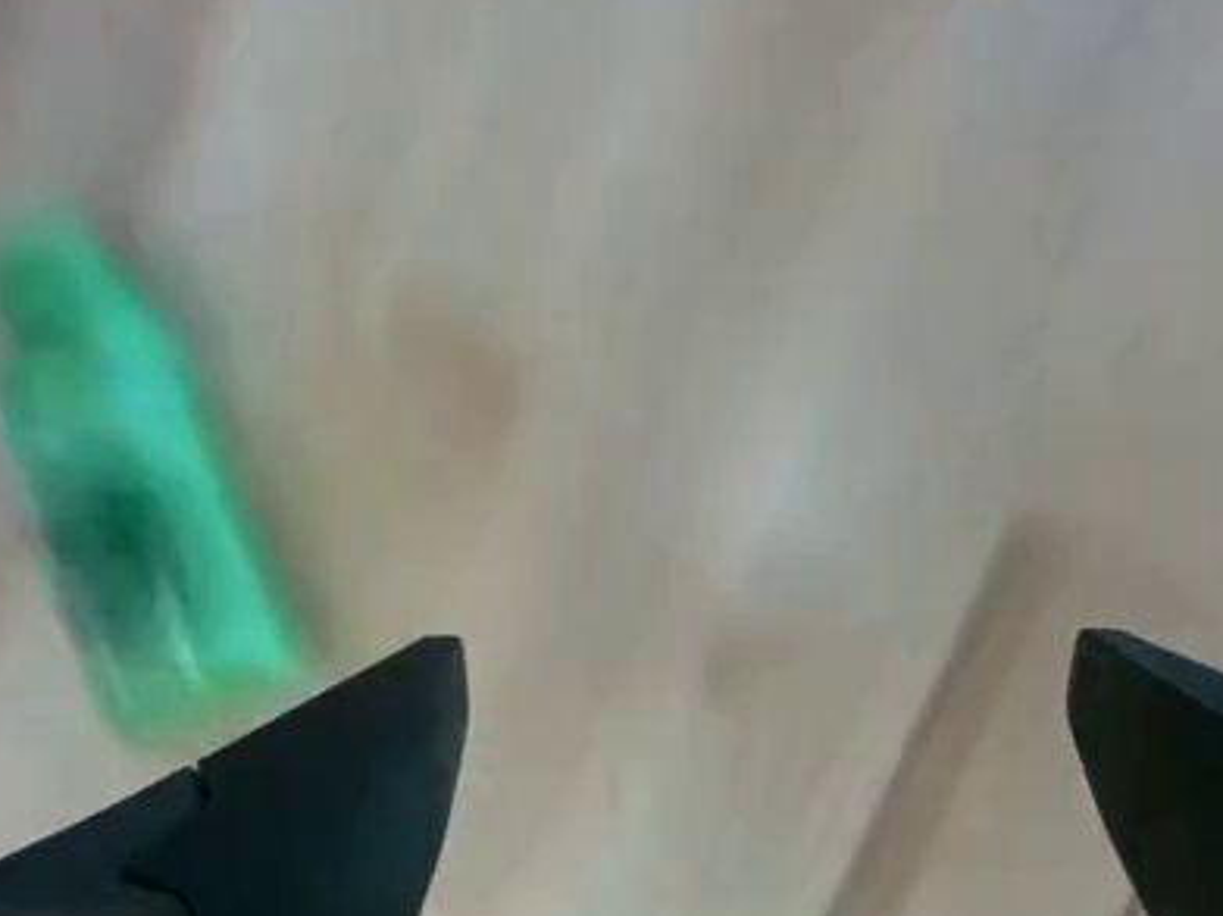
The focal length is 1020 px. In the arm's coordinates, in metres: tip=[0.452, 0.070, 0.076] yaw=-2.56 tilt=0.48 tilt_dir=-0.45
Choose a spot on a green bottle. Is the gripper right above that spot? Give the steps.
Green bottle: pixel (161, 573)
Going straight down, the gripper lands at: (864, 647)
Offset right in the picture ≈ -0.135 m
Offset up in the picture ≈ 0.012 m
Picture right, in the arm's axes = (cos(yaw), sin(yaw)) = (cos(-2.56), sin(-2.56)) = (-0.836, -0.549)
Picture up, in the arm's axes = (-sin(yaw), cos(yaw)) = (0.549, -0.836)
Move = offset right × picture right + offset up × picture up = -0.135 × (-0.836, -0.549) + 0.012 × (0.549, -0.836) = (0.119, 0.064) m
New position = tip + move = (0.452, 0.070) + (0.119, 0.064) = (0.571, 0.134) m
Length of the move = √(0.119² + 0.064²) = 0.135 m
Lined up (within 0.02 m)? 0.135 ≥ 0.02, so no
